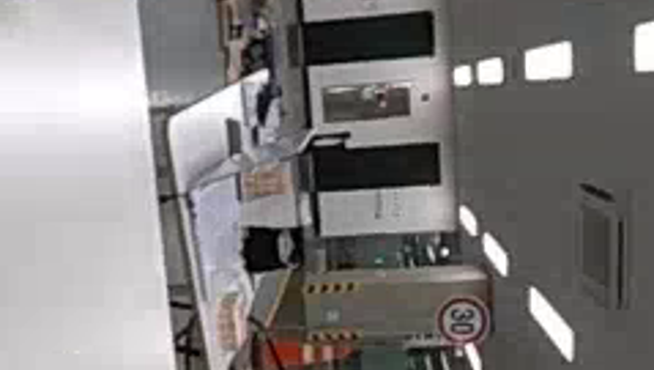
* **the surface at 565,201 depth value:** 505.1 cm.
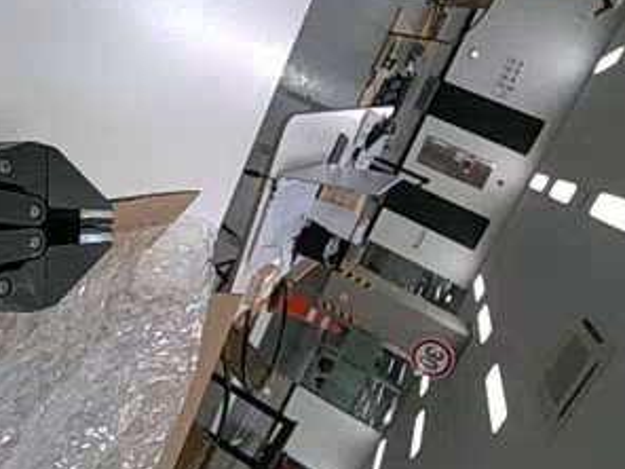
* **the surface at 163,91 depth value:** 37.5 cm.
